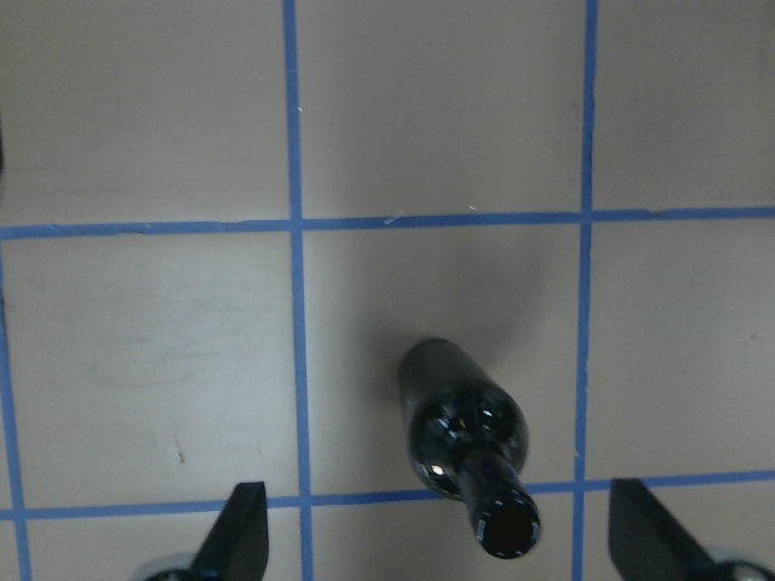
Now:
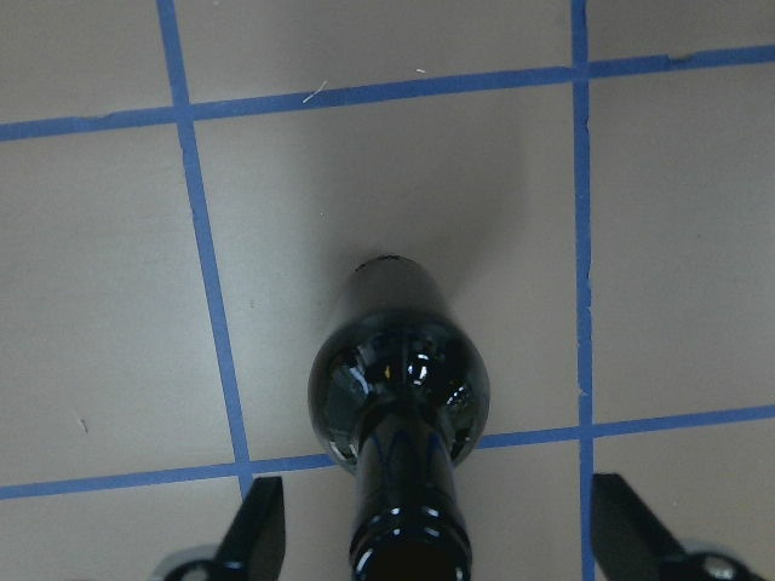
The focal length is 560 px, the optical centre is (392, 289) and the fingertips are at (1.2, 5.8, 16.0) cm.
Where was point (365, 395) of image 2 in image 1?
[452, 436]
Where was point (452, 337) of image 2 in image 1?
[505, 400]
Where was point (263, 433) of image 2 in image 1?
[324, 473]
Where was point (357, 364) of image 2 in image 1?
[443, 417]
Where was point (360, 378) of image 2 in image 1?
[446, 426]
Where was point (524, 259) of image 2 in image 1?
[538, 348]
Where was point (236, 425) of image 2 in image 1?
[304, 465]
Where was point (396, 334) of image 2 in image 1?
[467, 397]
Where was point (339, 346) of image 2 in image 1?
[430, 404]
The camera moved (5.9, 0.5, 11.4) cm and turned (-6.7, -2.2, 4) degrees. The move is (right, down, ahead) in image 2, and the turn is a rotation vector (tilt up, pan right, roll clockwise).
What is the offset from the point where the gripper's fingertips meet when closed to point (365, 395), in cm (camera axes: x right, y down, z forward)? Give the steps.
Same point in image 1: (452, 436)
Lens distortion: small
With the camera's turn undone = (452, 436) rotated by (6.7, 2.2, -4) degrees = (480, 363)
Shift in x = 480 - 365 = 115 px
Pixels from centre = 480 - 392 = 88 px
Depth = (focal length · move right - pixels from centre · move ahead) / shift = (560 · 5.9 - 88 · 11.4) / 115 = (3304 - 1003.2) / 115 = 2300.8 / 115 = 20.0 cm
Right of the camera = (x - centre x) · depth / focal length = (365 - 392) · 20.0 / 560 = -1.0 cm
Down from the camera = (y - centre y) · depth / focal length = (395 - 289) · 20.0 / 560 = 3.8 cm
From the fingertips = (right, down, depth) - fingertips = (-1.0, 3.8, 20.0) - (1.2, 5.8, 16.0) = (-2.2, -2.0, 4.0) cm
Between the fingers? no
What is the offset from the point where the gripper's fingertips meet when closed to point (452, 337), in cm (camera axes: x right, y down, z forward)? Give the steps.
Same point in image 1: (505, 400)
Lens distortion: small
With the camera's turn undone = (505, 400) rotated by (6.7, 2.2, -4) degrees = (531, 325)
Shift in x = 531 - 452 = 79 px
Pixels from centre = 531 - 392 = 139 px
Depth = (focal length · move right - pixels from centre · move ahead) / shift = (560 · 5.9 - 139 · 11.4) / 79 = (3304 - 1584.6) / 79 = 1719.4 / 79 = 21.8 cm
Right of the camera = (x - centre x) · depth / focal length = (452 - 392) · 21.8 / 560 = 2.3 cm
Down from the camera = (y - centre y) · depth / focal length = (337 - 289) · 21.8 / 560 = 1.9 cm
From the fingertips = (right, down, depth) - fingertips = (2.3, 1.9, 21.8) - (1.2, 5.8, 16.0) = (1.1, -3.9, 5.8) cm
Between the fingers? no
